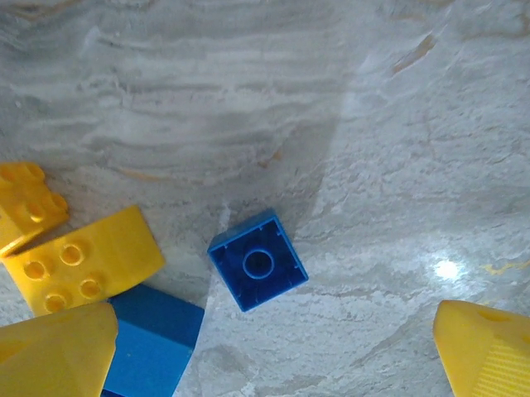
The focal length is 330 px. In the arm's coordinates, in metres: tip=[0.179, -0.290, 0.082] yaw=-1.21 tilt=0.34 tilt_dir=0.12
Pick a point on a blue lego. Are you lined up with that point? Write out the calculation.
Blue lego: pixel (258, 264)
Going straight down, the gripper lands at: (264, 270)
Error right in the image ~ -0.002 m
Error up in the image ~ 0.002 m
Image right, in the arm's axes = (cos(yaw), sin(yaw)) = (cos(-1.21), sin(-1.21)) = (0.353, -0.936)
Image up, in the arm's axes = (-sin(yaw), cos(yaw)) = (0.936, 0.353)
Move = error right * image right + error up * image up = -0.002 * (0.353, -0.936) + 0.002 * (0.936, 0.353) = (0.001, 0.003) m
New position = tip + move = (0.179, -0.290) + (0.001, 0.003) = (0.180, -0.287) m
Distance to move = sqrt(0.001**2 + 0.003**2) = 0.003 m
Lined up (within 0.02 m)? 0.003 < 0.02, so yes
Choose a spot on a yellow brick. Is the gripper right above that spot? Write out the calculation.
Yellow brick: pixel (98, 260)
Going straight down, the gripper lands at: (264, 270)
Error right in the image ~ -0.068 m
Error up in the image ~ 0.006 m
Image right, in the arm's axes = (cos(yaw), sin(yaw)) = (cos(-1.21), sin(-1.21)) = (0.353, -0.936)
Image up, in the arm's axes = (-sin(yaw), cos(yaw)) = (0.936, 0.353)
Move = error right * image right + error up * image up = -0.068 * (0.353, -0.936) + 0.006 * (0.936, 0.353) = (-0.018, 0.066) m
New position = tip + move = (0.179, -0.290) + (-0.018, 0.066) = (0.161, -0.224) m
Distance to move = sqrt((-0.018)**2 + 0.066**2) = 0.068 m
Lined up (within 0.02 m)? 0.068 >= 0.02, so no
